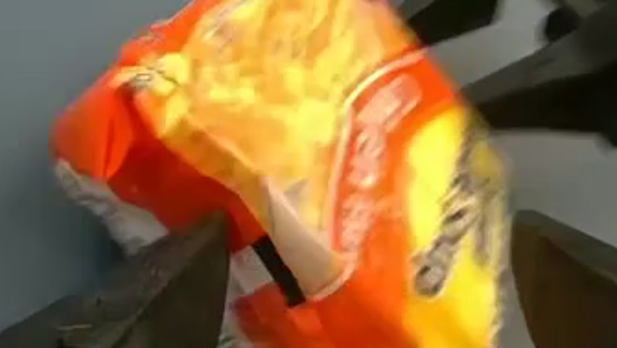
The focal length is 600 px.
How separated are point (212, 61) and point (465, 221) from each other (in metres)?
0.07

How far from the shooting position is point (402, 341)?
0.372ft

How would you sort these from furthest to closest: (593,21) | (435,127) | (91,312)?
(593,21), (435,127), (91,312)

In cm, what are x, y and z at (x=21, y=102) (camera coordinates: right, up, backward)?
(-6.1, 1.5, -12.7)

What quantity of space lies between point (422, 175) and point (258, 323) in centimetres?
4.8

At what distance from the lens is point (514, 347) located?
0.20m

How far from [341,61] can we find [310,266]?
0.168 feet

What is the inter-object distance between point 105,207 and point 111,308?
5.0cm

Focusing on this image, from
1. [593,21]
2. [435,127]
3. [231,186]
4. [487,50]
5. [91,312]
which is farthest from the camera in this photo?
[487,50]

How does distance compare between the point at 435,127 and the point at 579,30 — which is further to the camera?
the point at 579,30

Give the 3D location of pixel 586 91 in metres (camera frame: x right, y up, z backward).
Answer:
(0.091, 0.027, -0.192)

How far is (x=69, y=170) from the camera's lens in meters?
0.11

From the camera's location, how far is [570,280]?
8.6 centimetres

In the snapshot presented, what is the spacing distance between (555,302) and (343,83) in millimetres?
66

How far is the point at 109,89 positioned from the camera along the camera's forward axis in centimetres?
10.7

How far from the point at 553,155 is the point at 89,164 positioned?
23.2cm

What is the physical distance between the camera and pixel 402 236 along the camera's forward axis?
12.3 centimetres

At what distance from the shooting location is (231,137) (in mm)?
111

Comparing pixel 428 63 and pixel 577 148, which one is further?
pixel 577 148

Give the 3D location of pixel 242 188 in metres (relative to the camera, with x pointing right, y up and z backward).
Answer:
(-0.012, -0.002, -0.109)

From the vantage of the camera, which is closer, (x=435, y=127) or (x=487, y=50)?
(x=435, y=127)

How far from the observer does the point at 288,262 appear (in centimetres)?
11.0

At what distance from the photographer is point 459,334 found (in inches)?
4.76
